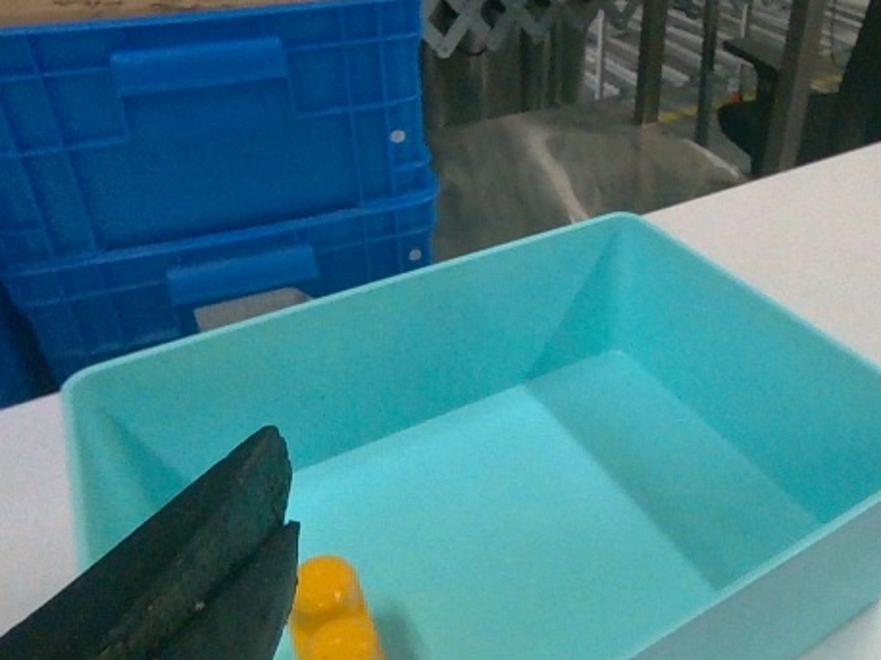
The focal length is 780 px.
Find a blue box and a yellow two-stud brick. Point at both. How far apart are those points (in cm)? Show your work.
Blue box: at (358, 310), depth ~ 40.8 cm
Yellow two-stud brick: at (343, 647), depth ~ 27.5 cm
Offset in the image plane ~ 11.4 cm
Depth offset = 40.8 - 27.5 = 13.3 cm
Distance = sqrt(offset in the image plane**2 + depth offset**2) = sqrt(11.4**2 + 13.3**2) = 17.5 cm
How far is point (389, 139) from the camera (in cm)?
59.5
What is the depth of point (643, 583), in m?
0.370
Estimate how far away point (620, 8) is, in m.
1.700
